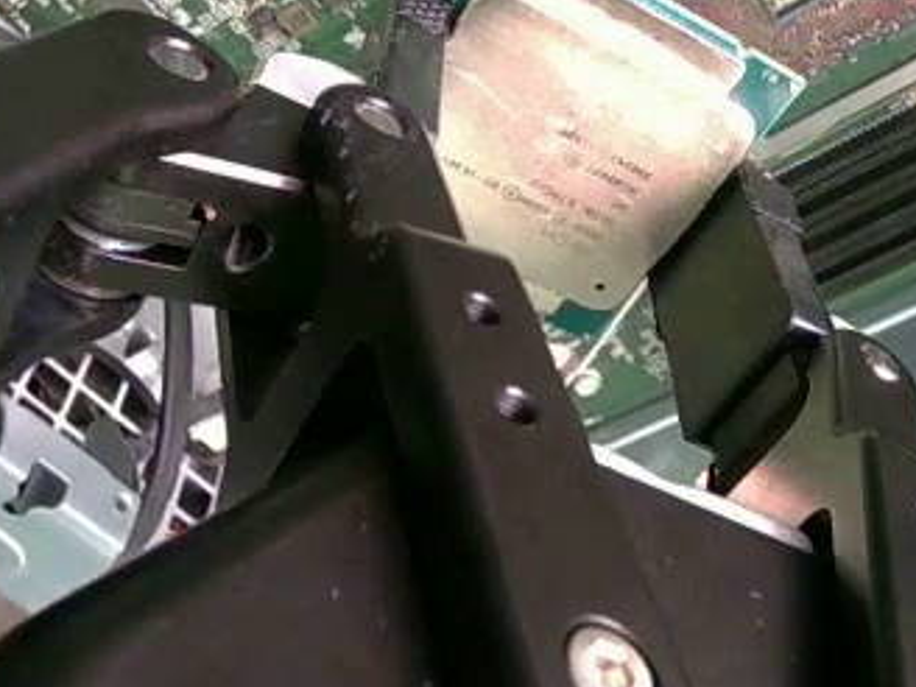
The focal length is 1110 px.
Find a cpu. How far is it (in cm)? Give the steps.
Pixel: (587, 129)
Edge pixels: (442, 47), (703, 205)
Size in the image = √((703 − 442)² + (205 − 47)²) = 305 px
Physical size ≈ 4.3 cm
Depth = focal length × physical size / size in the image = 1110 × 4.3 / 305 = 15.6 cm
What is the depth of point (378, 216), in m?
0.104
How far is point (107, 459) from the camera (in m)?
0.217
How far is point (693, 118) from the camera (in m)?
0.154
